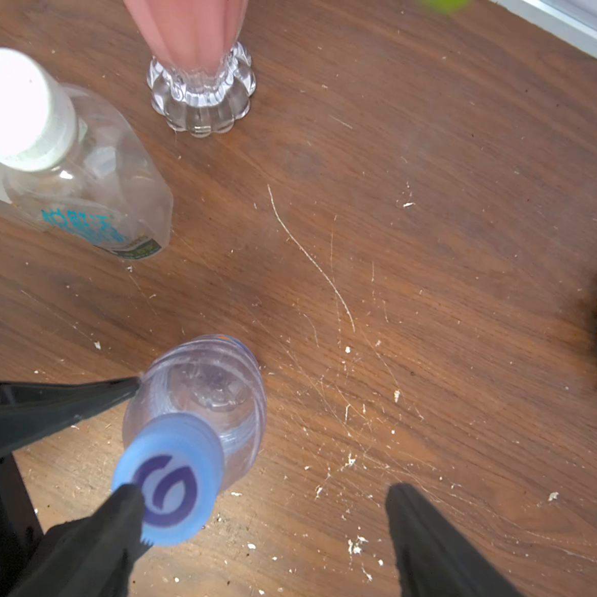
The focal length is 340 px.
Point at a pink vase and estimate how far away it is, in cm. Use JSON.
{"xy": [199, 77], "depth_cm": 25.4}
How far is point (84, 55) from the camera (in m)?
0.308
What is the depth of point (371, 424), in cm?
31.1
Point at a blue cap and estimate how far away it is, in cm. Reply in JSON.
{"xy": [171, 461], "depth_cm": 10.7}
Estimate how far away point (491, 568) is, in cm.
6.6
